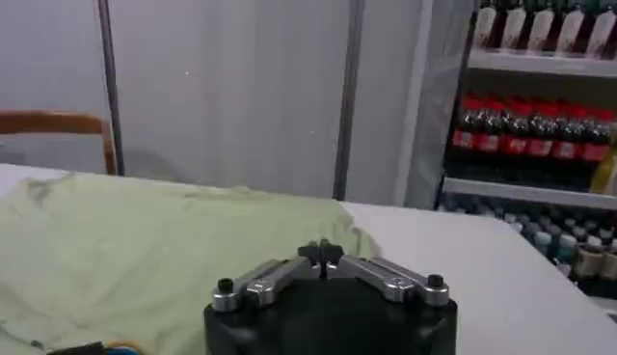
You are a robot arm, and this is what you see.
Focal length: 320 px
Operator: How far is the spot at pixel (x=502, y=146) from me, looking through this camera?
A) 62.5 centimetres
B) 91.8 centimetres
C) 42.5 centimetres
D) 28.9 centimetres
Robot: B) 91.8 centimetres
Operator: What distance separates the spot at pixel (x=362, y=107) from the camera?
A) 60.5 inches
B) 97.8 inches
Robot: A) 60.5 inches
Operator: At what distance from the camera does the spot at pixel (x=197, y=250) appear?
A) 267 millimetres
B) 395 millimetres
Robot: B) 395 millimetres
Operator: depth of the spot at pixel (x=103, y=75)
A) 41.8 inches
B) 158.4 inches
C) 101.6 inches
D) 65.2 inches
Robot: D) 65.2 inches
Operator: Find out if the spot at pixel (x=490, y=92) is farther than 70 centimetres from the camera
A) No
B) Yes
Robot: B) Yes
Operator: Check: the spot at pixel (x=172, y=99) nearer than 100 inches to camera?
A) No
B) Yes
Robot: B) Yes
